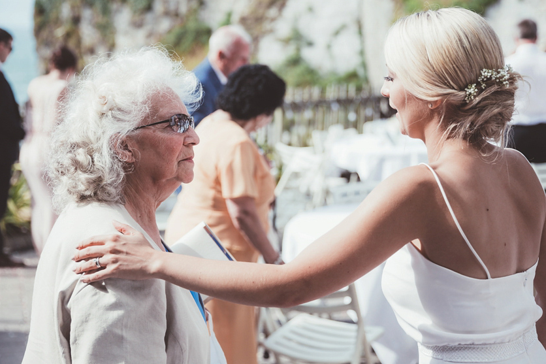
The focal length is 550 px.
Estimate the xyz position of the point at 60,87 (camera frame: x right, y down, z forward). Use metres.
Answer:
(-2.03, -0.90, 5.33)

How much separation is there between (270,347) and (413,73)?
200 cm

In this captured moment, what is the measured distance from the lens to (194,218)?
114 inches

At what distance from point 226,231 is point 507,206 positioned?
171cm

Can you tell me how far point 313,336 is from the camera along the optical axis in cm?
312

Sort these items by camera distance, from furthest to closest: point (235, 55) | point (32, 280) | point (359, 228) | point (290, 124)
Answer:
point (290, 124) > point (32, 280) > point (235, 55) > point (359, 228)

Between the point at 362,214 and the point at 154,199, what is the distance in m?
0.69

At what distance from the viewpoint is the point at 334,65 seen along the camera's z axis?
17.7 m

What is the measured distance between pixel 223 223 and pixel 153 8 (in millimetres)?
18837

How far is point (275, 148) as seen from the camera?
9808 millimetres

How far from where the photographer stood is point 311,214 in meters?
4.31

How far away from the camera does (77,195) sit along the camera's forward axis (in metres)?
1.54

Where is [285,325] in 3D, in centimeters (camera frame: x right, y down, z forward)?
(7, 85, 327)

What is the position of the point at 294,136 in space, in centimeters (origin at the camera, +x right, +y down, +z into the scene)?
(48, -99, 1196)

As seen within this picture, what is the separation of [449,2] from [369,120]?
16.3 feet

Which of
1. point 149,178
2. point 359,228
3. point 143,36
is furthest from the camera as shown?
point 143,36

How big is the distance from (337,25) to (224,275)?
17.4 m

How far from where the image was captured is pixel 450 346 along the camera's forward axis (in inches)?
59.5

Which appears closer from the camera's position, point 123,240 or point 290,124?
point 123,240

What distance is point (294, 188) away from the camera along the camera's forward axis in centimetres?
980

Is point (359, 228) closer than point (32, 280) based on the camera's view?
Yes

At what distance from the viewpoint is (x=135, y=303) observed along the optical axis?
4.39 feet

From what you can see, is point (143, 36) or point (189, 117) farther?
point (143, 36)
